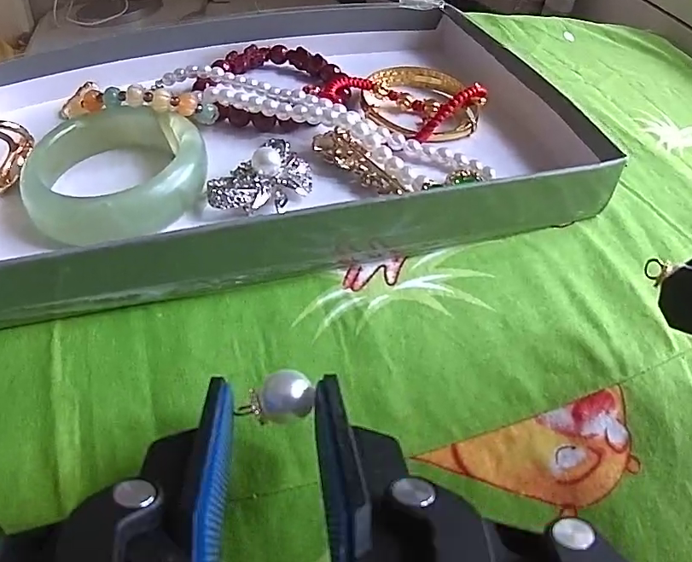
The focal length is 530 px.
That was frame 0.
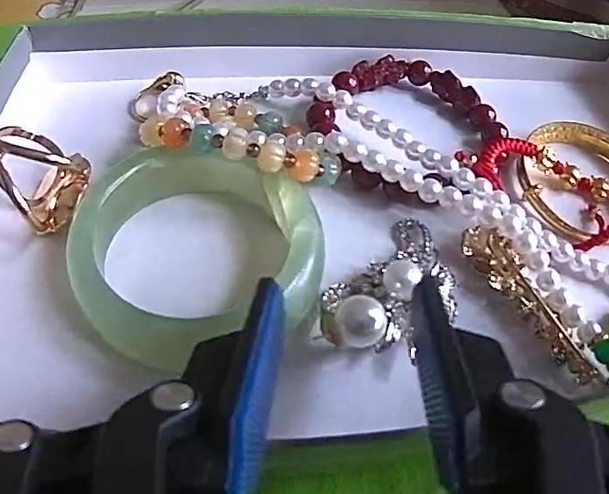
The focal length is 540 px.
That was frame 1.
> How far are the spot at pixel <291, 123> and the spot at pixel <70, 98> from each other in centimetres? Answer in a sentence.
A string stretched from the spot at pixel <291, 123> to the spot at pixel <70, 98> would measure 9.7 centimetres.
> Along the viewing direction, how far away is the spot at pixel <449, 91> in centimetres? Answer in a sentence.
In this image, the depth of the spot at pixel <449, 91> is roughly 21.5 centimetres.
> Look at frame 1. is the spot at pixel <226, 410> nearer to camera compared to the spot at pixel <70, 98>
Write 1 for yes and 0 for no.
1
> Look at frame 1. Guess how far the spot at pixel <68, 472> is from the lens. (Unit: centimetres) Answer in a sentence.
The photo places the spot at pixel <68, 472> at a depth of 7.1 centimetres.
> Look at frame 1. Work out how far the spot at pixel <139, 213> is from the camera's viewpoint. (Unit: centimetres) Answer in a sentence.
Seen from the camera, the spot at pixel <139, 213> lies at a depth of 17.9 centimetres.
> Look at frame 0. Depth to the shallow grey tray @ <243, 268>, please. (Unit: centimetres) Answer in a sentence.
The camera depth at the shallow grey tray @ <243, 268> is 16.5 centimetres.
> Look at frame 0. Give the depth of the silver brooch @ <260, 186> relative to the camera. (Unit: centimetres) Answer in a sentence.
The camera is separated from the silver brooch @ <260, 186> by 19.2 centimetres.
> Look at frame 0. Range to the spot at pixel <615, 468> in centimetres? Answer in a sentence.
Relative to the camera, the spot at pixel <615, 468> sits at a depth of 13.9 centimetres.
